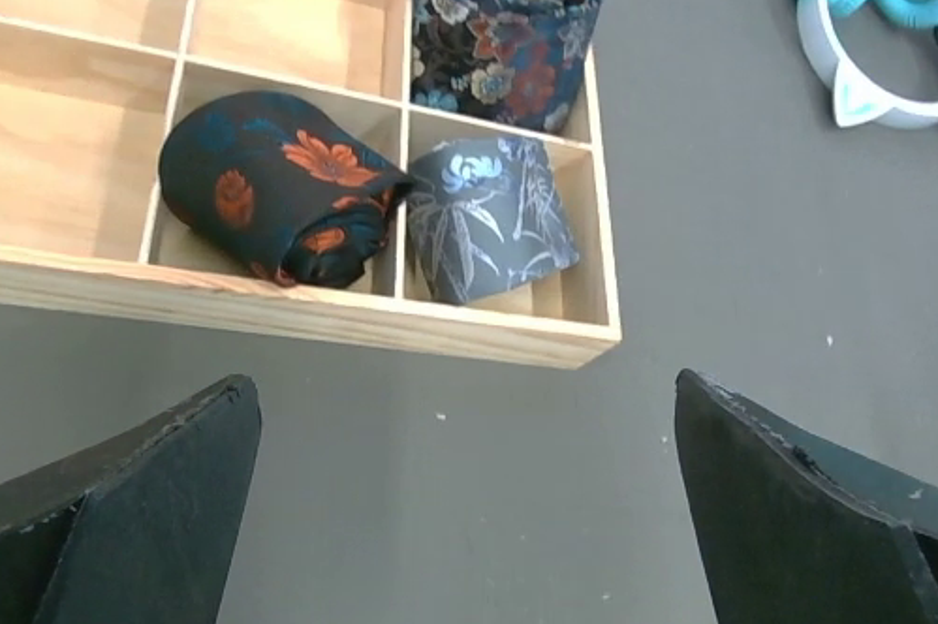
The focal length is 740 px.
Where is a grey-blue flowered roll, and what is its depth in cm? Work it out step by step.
Position in the image: (491, 215)
Edge pixels: (462, 140), (506, 290)
Span in the image = √((506 − 462)² + (290 − 140)²) = 156 px
Physical span ≈ 7.1 cm
Distance from the camera = focal length × physical span ÷ span in the image = 740 × 7.1 ÷ 156 = 33.7 cm
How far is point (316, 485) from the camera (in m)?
0.333
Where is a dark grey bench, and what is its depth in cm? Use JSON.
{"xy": [600, 482], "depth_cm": 38.2}
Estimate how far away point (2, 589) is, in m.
0.069
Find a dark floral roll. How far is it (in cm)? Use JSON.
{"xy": [502, 42], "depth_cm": 37.3}
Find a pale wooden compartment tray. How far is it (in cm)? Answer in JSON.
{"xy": [224, 301], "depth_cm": 31.6}
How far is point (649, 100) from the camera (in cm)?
50.6
